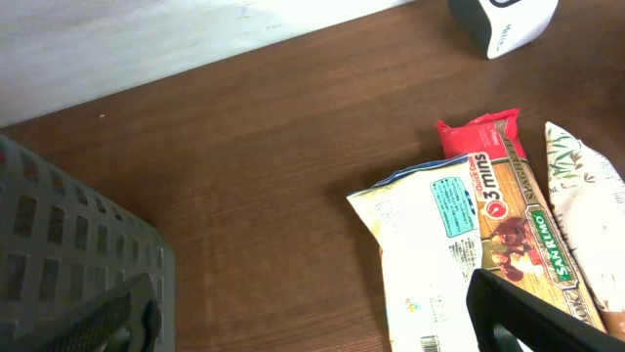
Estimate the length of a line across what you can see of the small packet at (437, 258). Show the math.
Actual span ≈ 9.5 cm
Edge pixels: (383, 268), (481, 251)
Span in the image = √((481 - 383)² + (268 - 251)²) = 99 px
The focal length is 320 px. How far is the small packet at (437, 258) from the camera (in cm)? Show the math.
Distance from the camera = focal length × actual span / span in the image = 320 × 9.5 / 99 = 30.7 cm
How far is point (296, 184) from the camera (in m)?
0.404
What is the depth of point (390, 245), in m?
0.322
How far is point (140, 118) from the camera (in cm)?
48.8
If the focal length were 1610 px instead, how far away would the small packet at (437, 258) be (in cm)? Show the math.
Distance from the camera = focal length × actual span / span in the image = 1610 × 9.5 / 99 = 154.5 cm
